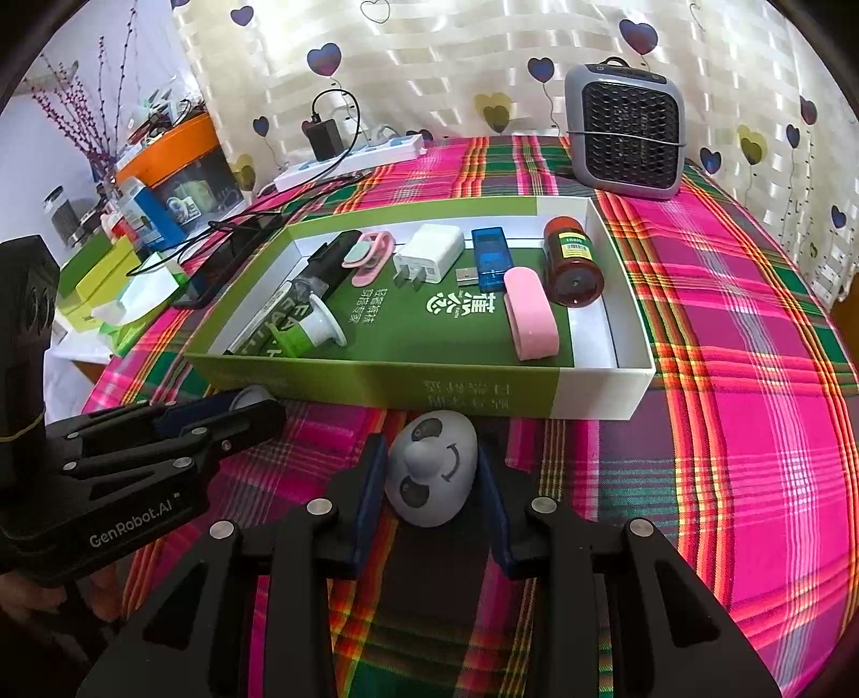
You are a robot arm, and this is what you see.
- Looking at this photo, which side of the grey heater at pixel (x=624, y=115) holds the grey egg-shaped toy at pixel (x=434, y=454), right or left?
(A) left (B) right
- (A) left
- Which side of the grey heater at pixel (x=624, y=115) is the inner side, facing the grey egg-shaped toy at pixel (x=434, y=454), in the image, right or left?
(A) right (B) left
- (B) left
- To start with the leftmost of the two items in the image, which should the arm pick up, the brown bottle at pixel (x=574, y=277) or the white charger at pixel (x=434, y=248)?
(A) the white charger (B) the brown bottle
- (A) the white charger
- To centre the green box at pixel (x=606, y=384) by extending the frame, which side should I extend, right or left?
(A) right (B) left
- (A) right
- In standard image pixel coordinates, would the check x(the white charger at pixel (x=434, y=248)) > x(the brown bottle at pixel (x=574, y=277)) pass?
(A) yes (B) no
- (B) no
